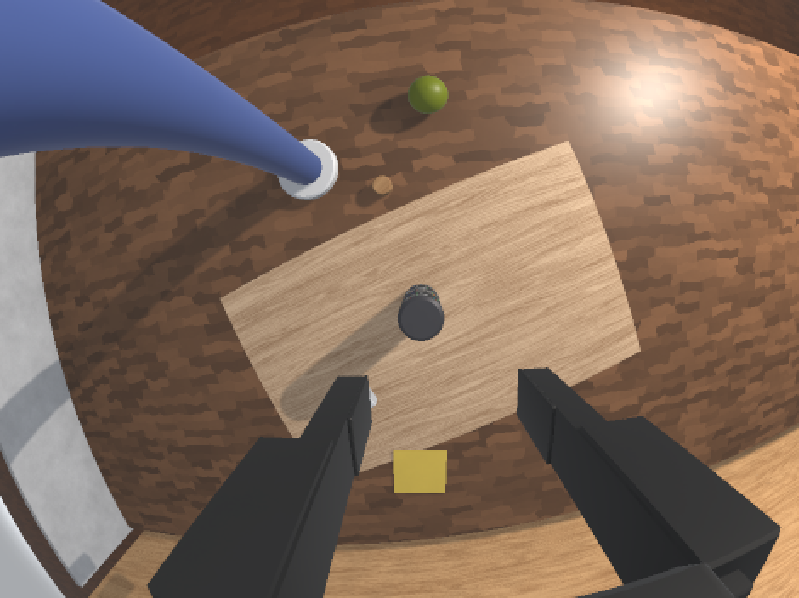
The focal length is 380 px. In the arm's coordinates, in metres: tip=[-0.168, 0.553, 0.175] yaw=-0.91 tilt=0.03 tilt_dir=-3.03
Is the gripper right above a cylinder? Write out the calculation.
Cylinder: pixel (381, 186)
Where the gripper would land: (430, 303)
Error right in the image ≈ -0.060 m
Error up in the image ≈ 0.151 m
Image right, in the arm's axes = (cos(yaw), sin(yaw)) = (cos(-0.91), sin(-0.91)) = (0.614, -0.790)
Image up, in the arm's axes = (-sin(yaw), cos(yaw)) = (0.790, 0.614)
Move = error right × image right + error up × image up = -0.060 × (0.614, -0.790) + 0.151 × (0.790, 0.614) = (0.082, 0.140) m
Goal = tip + move = (-0.168, 0.553) + (0.082, 0.140) = (-0.086, 0.693) m
Length of the move = √(0.082² + 0.140²) = 0.162 m
Lined up (within 0.02 m)? 0.162 ≥ 0.02, so no
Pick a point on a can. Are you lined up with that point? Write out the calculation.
Can: pixel (420, 313)
Where the gripper would land: (430, 303)
Error right in the image ≈ -0.011 m
Error up in the image ≈ -0.011 m
Image right, in the arm's axes = (cos(yaw), sin(yaw)) = (cos(-0.91), sin(-0.91)) = (0.614, -0.790)
Image up, in the arm's axes = (-sin(yaw), cos(yaw)) = (0.790, 0.614)
Move = error right × image right + error up × image up = -0.011 × (0.614, -0.790) + (-0.011) × (0.790, 0.614) = (-0.015, 0.002) m
Goal = tip + move = (-0.168, 0.553) + (-0.015, 0.002) = (-0.183, 0.555) m
Length of the move = √((-0.015)² + 0.002²) = 0.015 m
Lined up (within 0.02 m)? 0.015 < 0.02, so yes
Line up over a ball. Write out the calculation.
Ball: pixel (427, 94)
Where the gripper would land: (430, 303)
Error right in the image ≈ 0.007 m
Error up in the image ≈ 0.273 m
Image right, in the arm's axes = (cos(yaw), sin(yaw)) = (cos(-0.91), sin(-0.91)) = (0.614, -0.790)
Image up, in the arm's axes = (-sin(yaw), cos(yaw)) = (0.790, 0.614)
Move = error right × image right + error up × image up = 0.007 × (0.614, -0.790) + 0.273 × (0.790, 0.614) = (0.220, 0.162) m
Goal = tip + move = (-0.168, 0.553) + (0.220, 0.162) = (0.052, 0.715) m
Length of the move = √(0.220² + 0.162²) = 0.273 m
Already lined up (within 0.02 m)? 0.273 ≥ 0.02, so no
